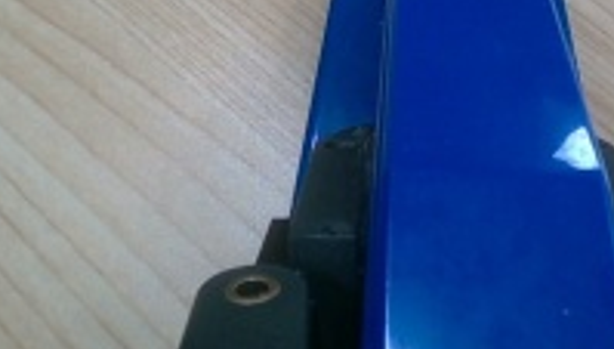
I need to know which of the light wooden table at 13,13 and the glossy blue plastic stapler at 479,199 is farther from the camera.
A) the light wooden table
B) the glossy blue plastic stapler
A
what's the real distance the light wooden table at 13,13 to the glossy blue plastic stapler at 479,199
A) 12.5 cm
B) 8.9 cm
A
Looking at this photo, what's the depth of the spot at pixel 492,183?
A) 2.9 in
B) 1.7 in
A
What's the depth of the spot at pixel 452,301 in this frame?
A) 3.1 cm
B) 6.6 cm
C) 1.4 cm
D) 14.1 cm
B
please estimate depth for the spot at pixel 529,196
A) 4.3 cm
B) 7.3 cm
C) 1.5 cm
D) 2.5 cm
B
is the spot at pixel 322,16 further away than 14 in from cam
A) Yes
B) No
B
